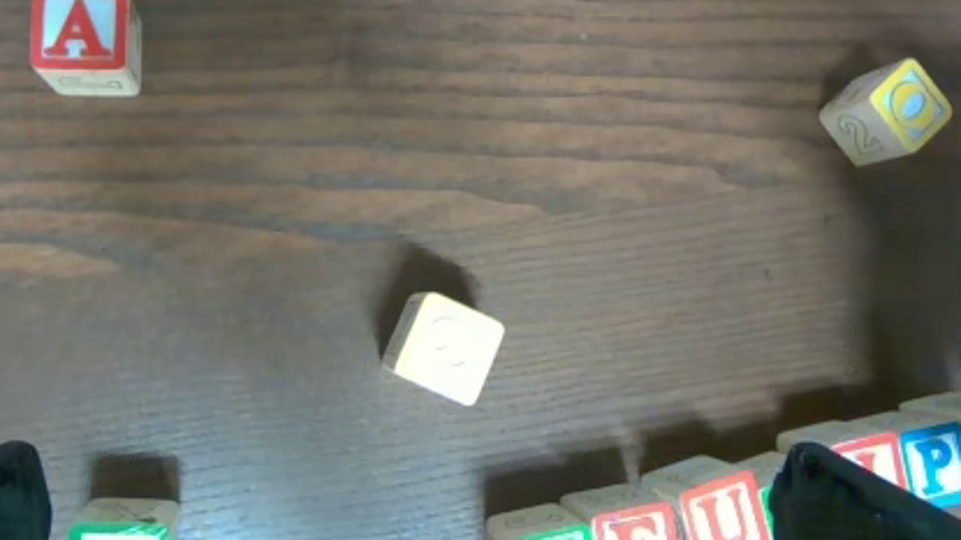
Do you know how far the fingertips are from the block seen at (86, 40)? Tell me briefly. The distance separating the block seen at (86, 40) from the fingertips is 20.5 centimetres.
